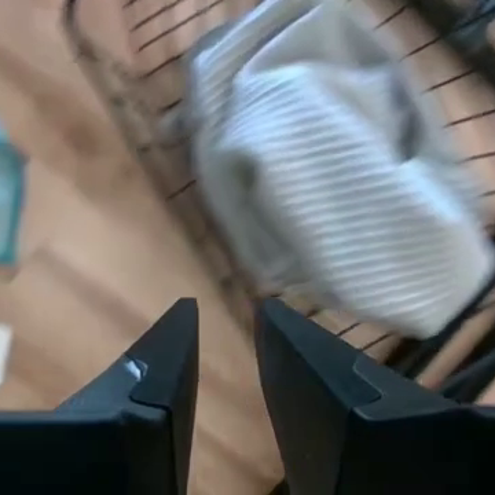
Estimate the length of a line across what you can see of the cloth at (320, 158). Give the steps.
True size ~ 23.9 cm
Edges: (231, 27), (437, 331)
Size in pixels = sqrt((437 - 231)**2 + (331 - 27)**2) = 367 px
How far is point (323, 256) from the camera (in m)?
0.261
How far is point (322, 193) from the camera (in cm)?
25.6
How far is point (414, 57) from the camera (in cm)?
34.4
